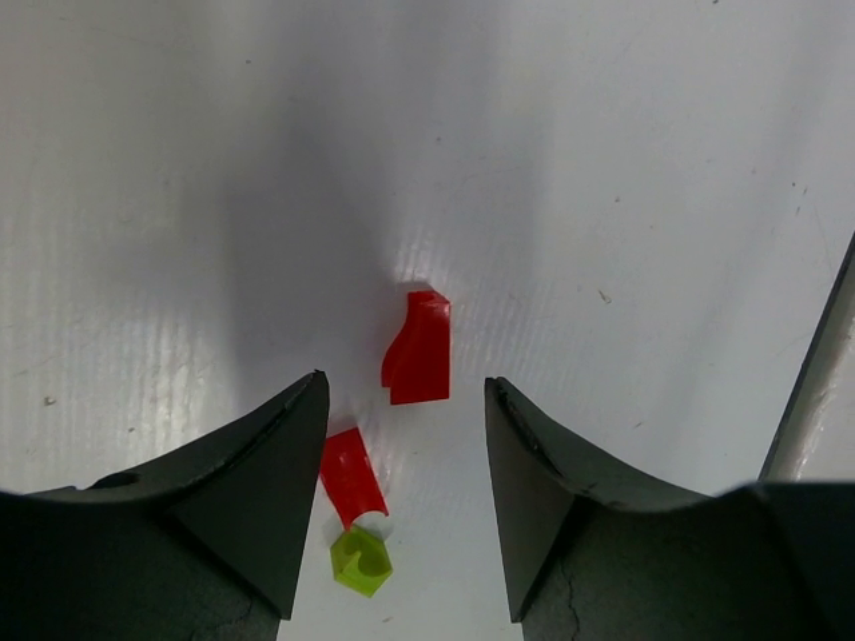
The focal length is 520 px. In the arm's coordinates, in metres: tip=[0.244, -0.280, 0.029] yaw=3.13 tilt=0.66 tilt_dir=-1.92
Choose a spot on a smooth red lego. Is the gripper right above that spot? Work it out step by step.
Smooth red lego: at (420, 350)
Where the gripper would land: (398, 373)
Offset right in the image ≈ 0.007 m
Offset up in the image ≈ 0.006 m
Image right, in the arm's axes = (cos(yaw), sin(yaw)) = (cos(3.13), sin(3.13)) = (-1.000, 0.012)
Image up, in the arm's axes = (-sin(yaw), cos(yaw)) = (-0.012, -1.000)
Move = offset right × image right + offset up × image up = 0.007 × (-1.000, 0.012) + 0.006 × (-0.012, -1.000) = (-0.007, -0.006) m
Goal = tip + move = (0.244, -0.280) + (-0.007, -0.006) = (0.237, -0.286) m
Distance to move = √((-0.007)² + (-0.006)²) = 0.009 m
Lined up (within 0.02 m)? 0.009 < 0.02, so yes
